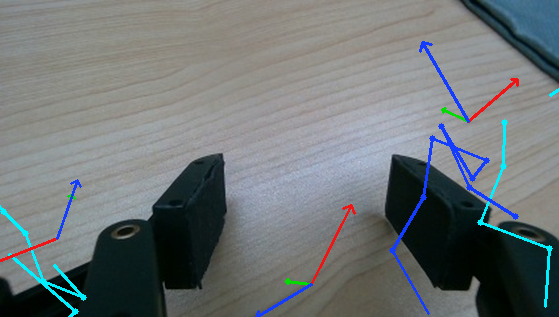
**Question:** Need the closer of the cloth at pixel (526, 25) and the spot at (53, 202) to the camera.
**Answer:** the spot at (53, 202)

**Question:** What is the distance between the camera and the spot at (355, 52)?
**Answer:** approx. 158 mm

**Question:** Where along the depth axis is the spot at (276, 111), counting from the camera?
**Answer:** approx. 134 mm

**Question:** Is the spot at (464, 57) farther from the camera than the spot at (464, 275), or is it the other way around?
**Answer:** the spot at (464, 57)

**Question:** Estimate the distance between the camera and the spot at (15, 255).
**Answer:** approx. 97 mm

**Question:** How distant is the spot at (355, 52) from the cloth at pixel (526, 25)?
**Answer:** approx. 105 mm

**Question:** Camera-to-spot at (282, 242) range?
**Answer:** approx. 103 mm

